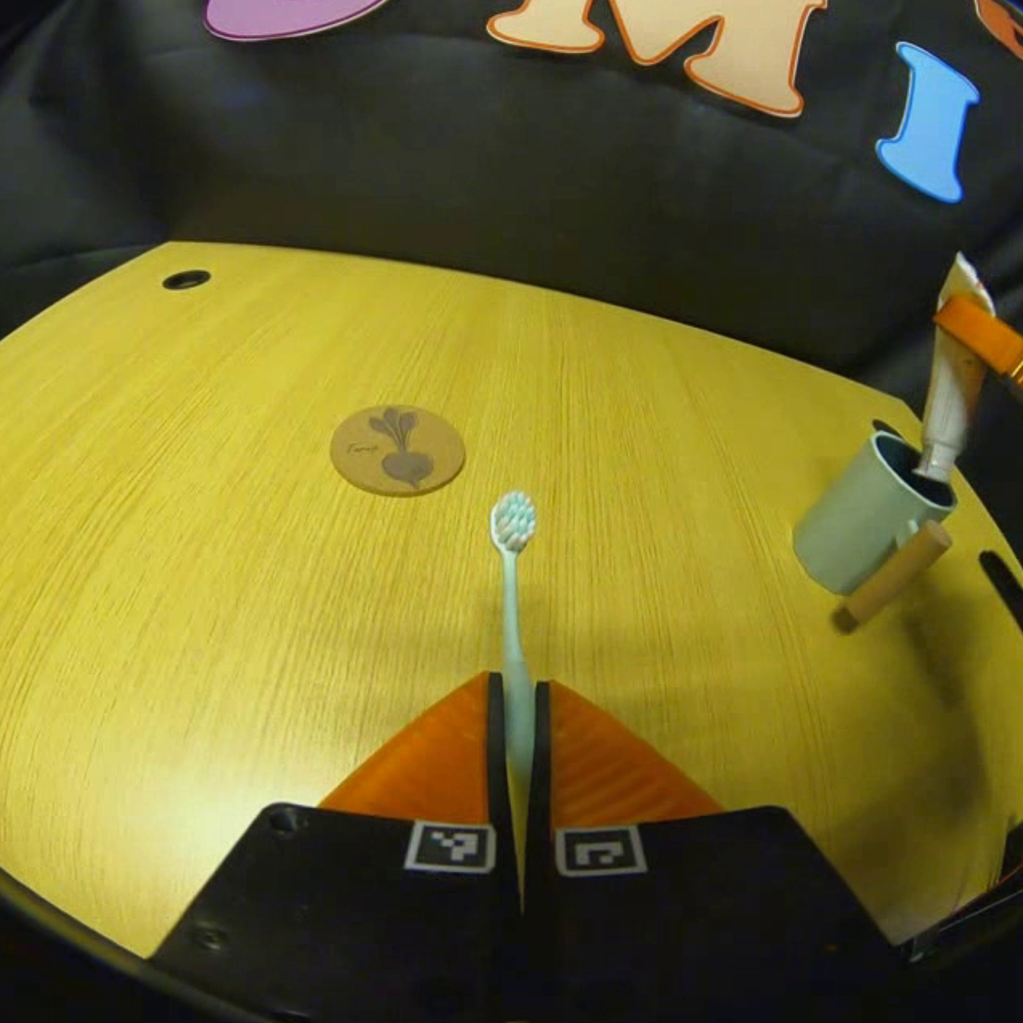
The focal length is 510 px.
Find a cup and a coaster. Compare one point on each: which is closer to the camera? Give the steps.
Cup: pixel (869, 514), depth ≈ 25.8 cm
Coaster: pixel (397, 450), depth ≈ 30.8 cm
Depths: 25.8 < 30.8
Answer: cup
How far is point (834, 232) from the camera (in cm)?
47.8
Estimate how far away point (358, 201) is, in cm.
47.2
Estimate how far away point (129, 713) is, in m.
0.146
